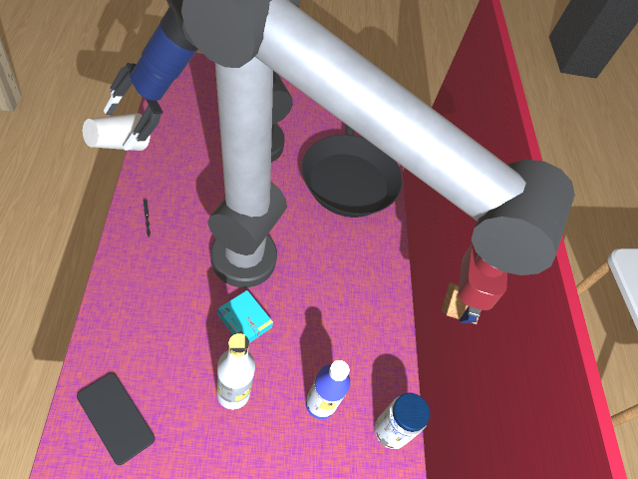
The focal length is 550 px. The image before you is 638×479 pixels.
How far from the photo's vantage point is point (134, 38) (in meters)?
2.37

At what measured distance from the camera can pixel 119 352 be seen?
3.292ft

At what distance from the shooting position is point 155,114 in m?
1.02

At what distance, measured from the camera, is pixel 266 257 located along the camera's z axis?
3.688 ft

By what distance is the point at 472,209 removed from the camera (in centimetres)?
69.5

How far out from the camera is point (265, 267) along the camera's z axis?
1111 mm

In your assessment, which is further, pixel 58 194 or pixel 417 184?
pixel 58 194

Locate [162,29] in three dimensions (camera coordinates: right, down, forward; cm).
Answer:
(-26.1, -35.1, 92.0)

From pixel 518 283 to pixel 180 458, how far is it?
2.170ft

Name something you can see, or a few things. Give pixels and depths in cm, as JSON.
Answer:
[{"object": "jar", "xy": [402, 420], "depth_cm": 89.0}, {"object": "pan", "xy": [351, 175], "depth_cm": 132.7}, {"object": "bottle", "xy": [328, 389], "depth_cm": 88.7}]

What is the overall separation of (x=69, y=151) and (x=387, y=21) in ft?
5.39

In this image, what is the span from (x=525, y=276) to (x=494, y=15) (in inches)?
24.85

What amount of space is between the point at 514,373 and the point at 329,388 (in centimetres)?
33.9

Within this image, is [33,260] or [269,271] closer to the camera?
[269,271]

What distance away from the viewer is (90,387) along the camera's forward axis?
0.95m

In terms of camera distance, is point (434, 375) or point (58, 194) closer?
point (434, 375)

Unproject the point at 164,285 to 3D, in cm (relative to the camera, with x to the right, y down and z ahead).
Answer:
(-30.6, 9.2, 109.1)

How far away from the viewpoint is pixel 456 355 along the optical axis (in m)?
1.24
